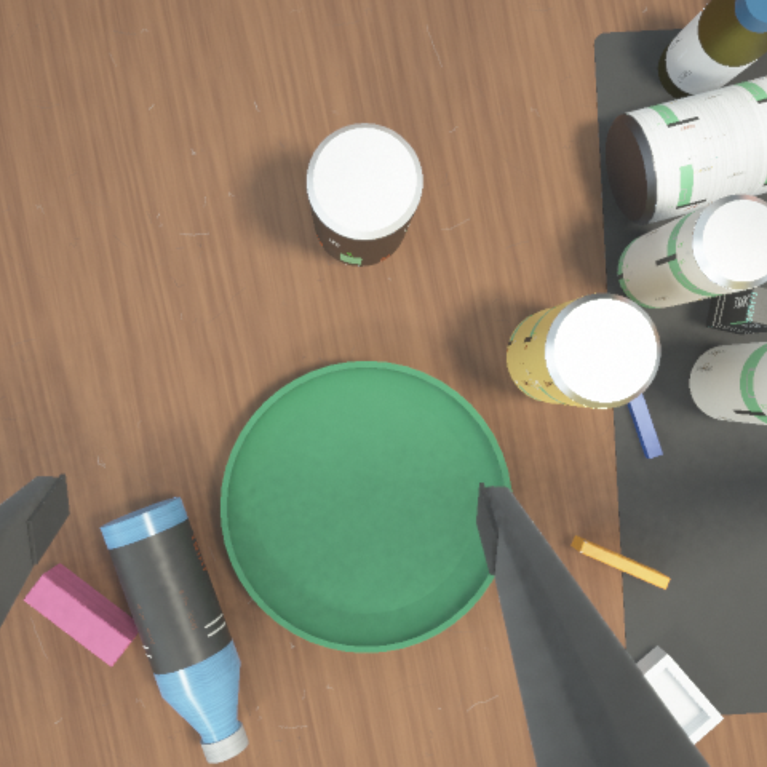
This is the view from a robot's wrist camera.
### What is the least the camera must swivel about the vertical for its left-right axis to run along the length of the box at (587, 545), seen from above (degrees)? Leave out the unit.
24

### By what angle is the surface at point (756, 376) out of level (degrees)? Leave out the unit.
90

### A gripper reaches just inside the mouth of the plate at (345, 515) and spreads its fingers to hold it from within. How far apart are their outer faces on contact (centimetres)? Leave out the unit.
19.0

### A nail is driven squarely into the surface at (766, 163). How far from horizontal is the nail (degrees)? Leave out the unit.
53

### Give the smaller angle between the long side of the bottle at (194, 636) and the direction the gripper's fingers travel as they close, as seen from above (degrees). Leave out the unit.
69

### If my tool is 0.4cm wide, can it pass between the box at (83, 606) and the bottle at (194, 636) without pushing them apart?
Yes

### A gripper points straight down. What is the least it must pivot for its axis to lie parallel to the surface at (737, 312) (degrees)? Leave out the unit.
0

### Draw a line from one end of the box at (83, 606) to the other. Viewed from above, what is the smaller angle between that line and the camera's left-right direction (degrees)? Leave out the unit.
38

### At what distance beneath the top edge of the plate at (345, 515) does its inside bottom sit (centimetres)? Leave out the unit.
2.0

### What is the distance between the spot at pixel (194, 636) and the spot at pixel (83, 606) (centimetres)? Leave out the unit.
8.0

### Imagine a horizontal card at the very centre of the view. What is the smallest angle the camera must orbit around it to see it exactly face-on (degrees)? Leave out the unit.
3

